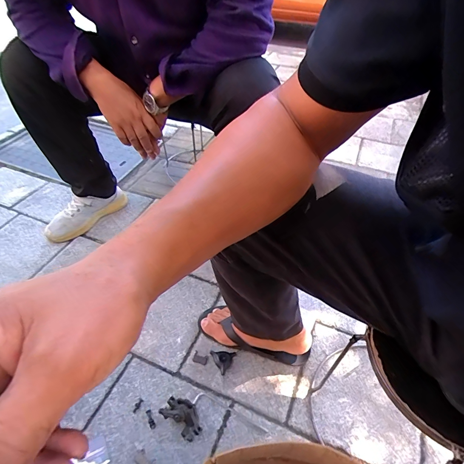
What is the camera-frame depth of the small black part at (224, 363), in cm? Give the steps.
Edge pixels: (210, 354), (236, 354)
Real span across the line of sight ≈ 6.0 cm
Span in pixels = 236 − 210 = 26 px
Focal length ≈ 320 px
Depth = focal length × real span / span in pixels = 320 × 6.0 / 26 = 73.8 cm
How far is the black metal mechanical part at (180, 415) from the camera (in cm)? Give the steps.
Edge pixels: (168, 399), (200, 433)
Real span across the line of sight ≈ 9.2 cm
Span in pixels = √((200 − 168)² + (433 − 399)²) = 47 px
Depth = focal length × real span / span in pixels = 320 × 9.2 / 47 = 62.6 cm
